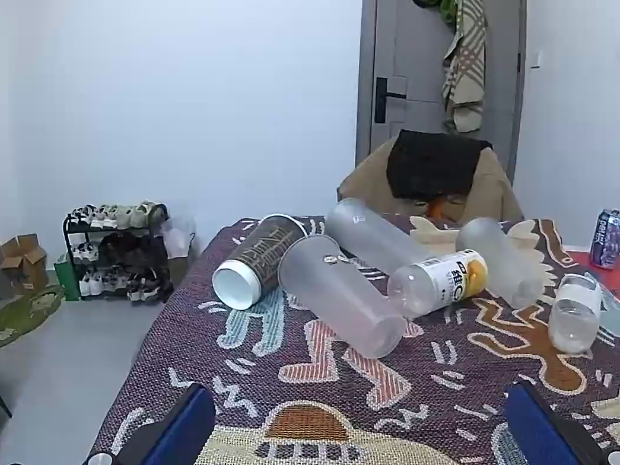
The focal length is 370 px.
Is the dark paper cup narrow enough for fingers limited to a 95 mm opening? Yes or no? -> yes
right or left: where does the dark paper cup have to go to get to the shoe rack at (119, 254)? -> left
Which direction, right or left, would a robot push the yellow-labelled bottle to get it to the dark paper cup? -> left
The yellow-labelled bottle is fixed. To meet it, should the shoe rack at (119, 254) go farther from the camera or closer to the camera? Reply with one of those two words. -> closer
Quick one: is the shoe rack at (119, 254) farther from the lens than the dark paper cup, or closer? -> farther
